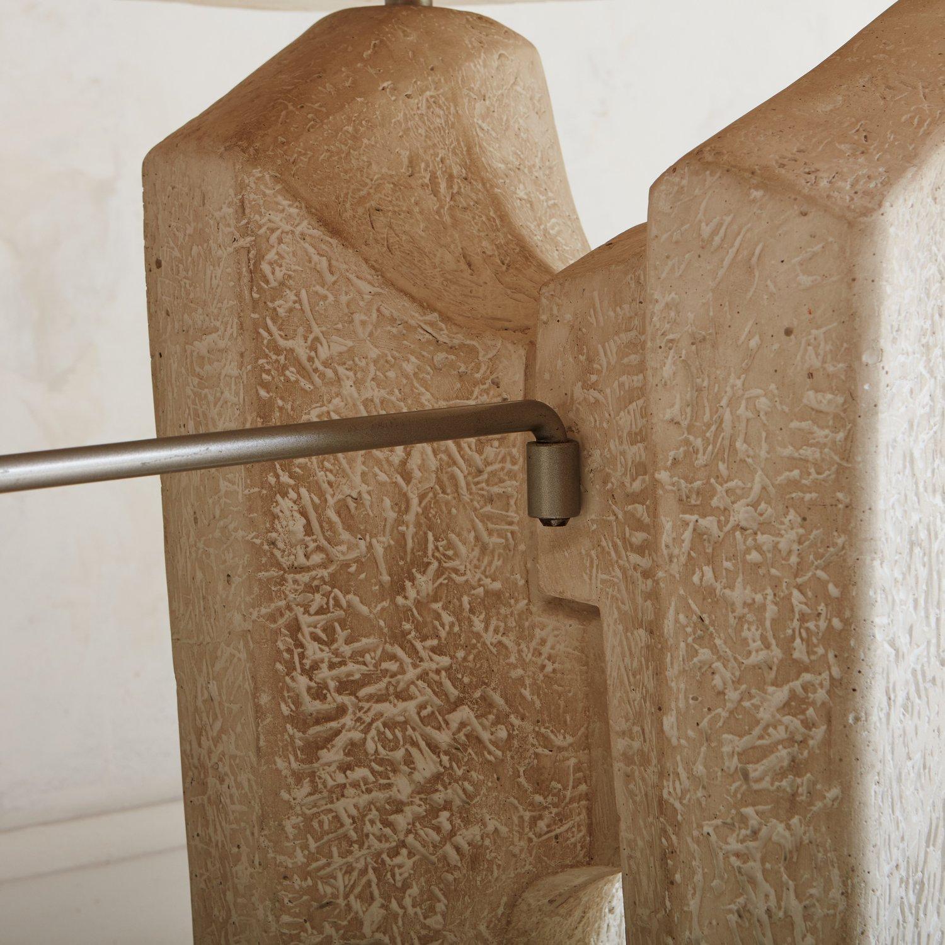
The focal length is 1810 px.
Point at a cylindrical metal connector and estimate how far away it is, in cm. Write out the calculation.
Location: (554, 482)
Edges: (554, 527), (555, 443)
Span in the image = √((555 − 554)² + (527 − 443)²) = 84 px
True span ≈ 3.2 cm
Depth = focal length × true span / span in the image = 1810 × 3.2 / 84 = 69.0 cm
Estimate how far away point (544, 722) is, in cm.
76.5
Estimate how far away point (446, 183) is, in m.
0.786
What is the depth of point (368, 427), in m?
0.637
